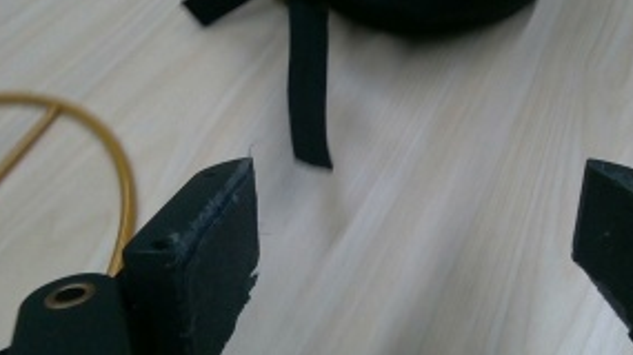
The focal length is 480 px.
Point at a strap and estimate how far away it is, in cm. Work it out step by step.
Pixel: (307, 14)
Endpoints: (306, 2), (311, 162)
Size in pixels = sqrt((311 - 306)^2 + (162 - 2)^2) = 160 px
Physical size: about 6.4 cm
Depth = focal length * physical size / size in pixels = 480 * 6.4 / 160 = 19.2 cm
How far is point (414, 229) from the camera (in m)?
0.185
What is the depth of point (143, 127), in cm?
21.4
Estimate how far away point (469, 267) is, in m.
0.177
